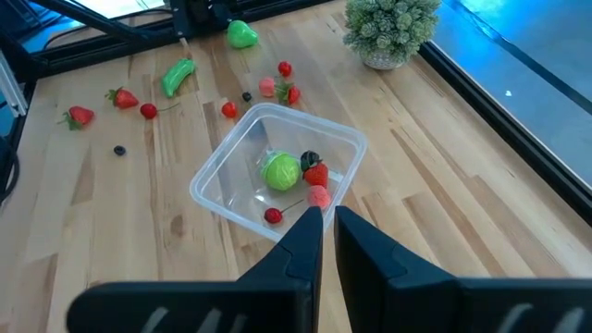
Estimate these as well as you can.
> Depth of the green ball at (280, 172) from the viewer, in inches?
15.3 in
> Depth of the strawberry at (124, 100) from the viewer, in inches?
20.9 in
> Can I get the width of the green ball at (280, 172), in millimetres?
48 mm
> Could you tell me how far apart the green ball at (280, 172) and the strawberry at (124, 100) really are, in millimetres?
345 mm
